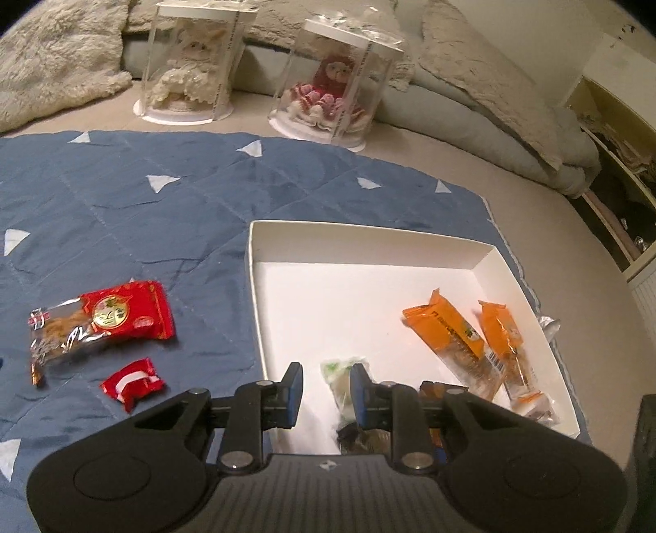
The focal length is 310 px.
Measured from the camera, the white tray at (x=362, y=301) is 304 mm away.
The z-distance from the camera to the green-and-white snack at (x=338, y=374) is 247 mm.
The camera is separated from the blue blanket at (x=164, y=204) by 284 mm.
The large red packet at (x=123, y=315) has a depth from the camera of 193 mm.
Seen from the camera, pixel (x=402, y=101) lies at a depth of 656 mm.
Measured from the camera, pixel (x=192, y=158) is 337 mm away.
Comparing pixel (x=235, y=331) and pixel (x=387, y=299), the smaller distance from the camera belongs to pixel (x=235, y=331).
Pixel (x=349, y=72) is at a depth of 428 mm.
